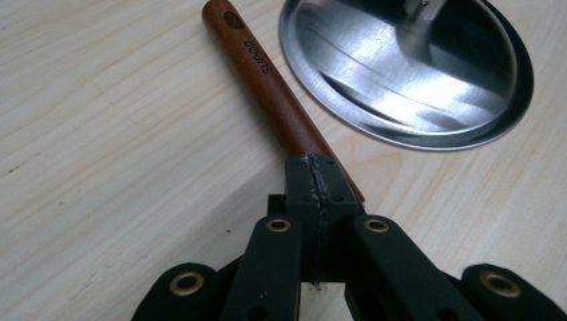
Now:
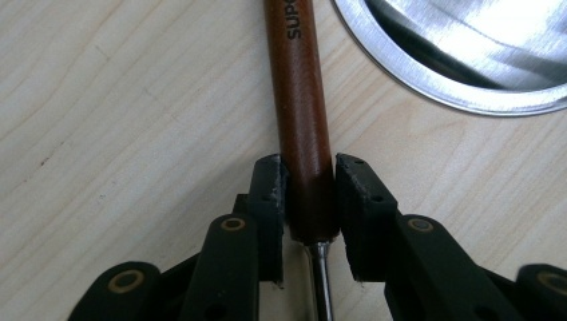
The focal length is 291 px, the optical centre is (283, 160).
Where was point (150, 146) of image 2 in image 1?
[122, 161]
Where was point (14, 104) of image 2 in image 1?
[3, 122]
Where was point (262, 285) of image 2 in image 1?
hidden
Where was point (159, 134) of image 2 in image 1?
[133, 151]
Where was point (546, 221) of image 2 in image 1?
[486, 239]
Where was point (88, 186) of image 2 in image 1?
[50, 193]
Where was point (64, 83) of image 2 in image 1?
[58, 108]
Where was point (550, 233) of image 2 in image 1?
[493, 251]
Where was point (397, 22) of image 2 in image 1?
[339, 80]
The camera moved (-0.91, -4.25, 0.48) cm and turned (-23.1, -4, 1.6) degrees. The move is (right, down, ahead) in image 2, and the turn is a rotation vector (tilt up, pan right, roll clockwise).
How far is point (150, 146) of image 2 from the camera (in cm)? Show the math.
Same point in image 1: (122, 161)
Lens distortion: small
With the camera's turn undone = (122, 161) rotated by (23.1, 4, -1.6) degrees = (135, 44)
Parallax in y = 44 - 146 = -102 px
Pixels from centre = 44 - 160 = -116 px
Depth = (focal length · move down - pixels from centre · move ahead) / parallax = (291 · (-4.25) - (-116) · 0.48) / (-102) = (-1236.75 - (-55.68)) / (-102) = -1181.07 / (-102) = 11.6 cm
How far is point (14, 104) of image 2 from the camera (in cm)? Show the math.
Same point in image 1: (3, 122)
Lens distortion: small
With the camera's turn undone = (3, 122) rotated by (23.1, 4, -1.6) degrees = (3, 5)
Parallax in y = 5 - 104 = -99 px
Pixels from centre = 5 - 160 = -155 px
Depth = (focal length · move down - pixels from centre · move ahead) / parallax = (291 · (-4.25) - (-155) · 0.48) / (-99) = (-1236.75 - (-74.4)) / (-99) = -1162.35 / (-99) = 11.7 cm
